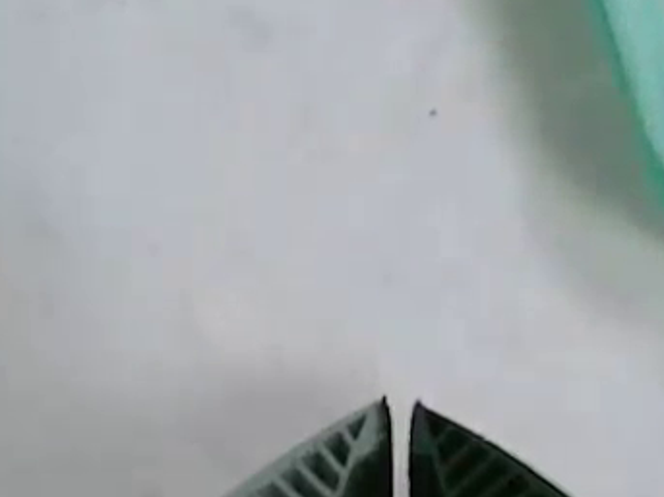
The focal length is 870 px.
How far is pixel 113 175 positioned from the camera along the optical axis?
191 millimetres

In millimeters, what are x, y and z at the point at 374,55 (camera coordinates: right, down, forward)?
(9, -40, 182)

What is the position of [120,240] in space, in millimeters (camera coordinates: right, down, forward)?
(-43, -2, 187)

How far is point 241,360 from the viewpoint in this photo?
0.182 meters

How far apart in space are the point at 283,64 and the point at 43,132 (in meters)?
0.053

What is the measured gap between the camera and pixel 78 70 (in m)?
0.196

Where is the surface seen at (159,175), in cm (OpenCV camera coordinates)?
(-3.6, -1.5, 19.0)

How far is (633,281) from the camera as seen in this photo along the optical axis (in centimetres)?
17.9

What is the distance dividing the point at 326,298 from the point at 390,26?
5.8cm

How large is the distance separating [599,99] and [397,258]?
0.056m

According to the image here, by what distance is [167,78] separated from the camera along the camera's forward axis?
0.193 metres

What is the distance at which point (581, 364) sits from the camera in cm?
17.7

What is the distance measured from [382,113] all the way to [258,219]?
0.112ft

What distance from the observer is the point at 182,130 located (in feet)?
0.621

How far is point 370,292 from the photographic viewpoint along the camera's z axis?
183 mm

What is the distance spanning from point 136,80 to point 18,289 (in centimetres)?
5.0

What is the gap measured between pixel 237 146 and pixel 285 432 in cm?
5.9

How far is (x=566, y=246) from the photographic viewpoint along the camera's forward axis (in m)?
0.181
